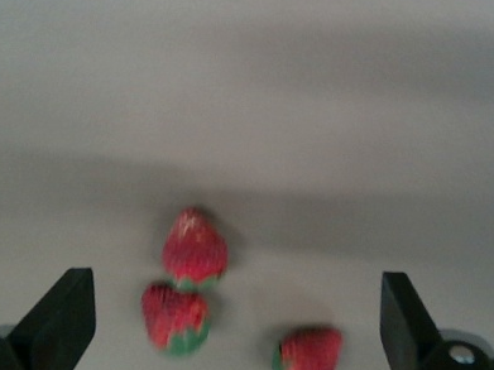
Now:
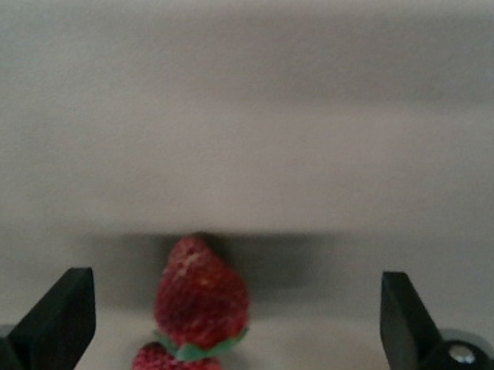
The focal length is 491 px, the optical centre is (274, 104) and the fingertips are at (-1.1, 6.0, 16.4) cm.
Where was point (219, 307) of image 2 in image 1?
[208, 257]
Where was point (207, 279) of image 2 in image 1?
[201, 237]
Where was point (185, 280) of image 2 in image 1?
[185, 237]
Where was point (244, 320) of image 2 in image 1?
[224, 266]
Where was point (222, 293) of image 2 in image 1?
[211, 248]
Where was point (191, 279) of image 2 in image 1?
[189, 236]
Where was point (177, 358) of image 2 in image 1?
[176, 288]
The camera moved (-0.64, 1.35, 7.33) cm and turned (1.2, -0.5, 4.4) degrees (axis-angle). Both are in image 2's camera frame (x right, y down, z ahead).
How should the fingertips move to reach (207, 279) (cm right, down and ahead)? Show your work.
In image 1: (201, 237)
Lens distortion: small
Without the rotation = (201, 237) rotated by (-1.2, 0.5, -4.4) degrees = (216, 253)
Shift in y = 253 − 279 = -26 px
Pixels from centre = 253 − 104 = 149 px
Depth = (focal length × move down − pixels from centre × move ahead) / shift = (491 × 1.35 − 149 × 7.33) / (-26) = (662.85 − 1092.17) / (-26) = -429.32 / (-26) = 16.5 cm
Right of the camera = (x − centre x) × depth / focal length = (207 − 274) × 16.5 / 491 = -2.3 cm
Down from the camera = (y − centre y) × depth / focal length = (279 − 104) × 16.5 / 491 = 5.9 cm
Offset = (right, down, depth) − fingertips = (-2.3, 5.9, 16.5) − (-1.1, 6.0, 16.4) = (-1.2, -0.1, 0.1) cm
Between the fingers? yes
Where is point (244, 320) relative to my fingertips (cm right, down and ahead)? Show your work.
In image 1: (224, 266)
Lens distortion: small
Without the rotation = (224, 266) rotated by (-1.2, 0.5, -4.4) degrees = (241, 281)
Shift in y = 281 − 320 = -39 px
Pixels from centre = 281 − 104 = 177 px
Depth = (focal length × move down − pixels from centre × move ahead) / shift = (491 × 1.35 − 177 × 7.33) / (-39) = (662.85 − 1297.41) / (-39) = -634.56 / (-39) = 16.3 cm
Right of the camera = (x − centre x) × depth / focal length = (244 − 274) × 16.3 / 491 = -1.0 cm
Down from the camera = (y − centre y) × depth / focal length = (320 − 104) × 16.3 / 491 = 7.2 cm
Offset = (right, down, depth) − fingertips = (-1.0, 7.2, 16.3) − (-1.1, 6.0, 16.4) = (0.1, 1.2, -0.1) cm
Between the fingers? maybe
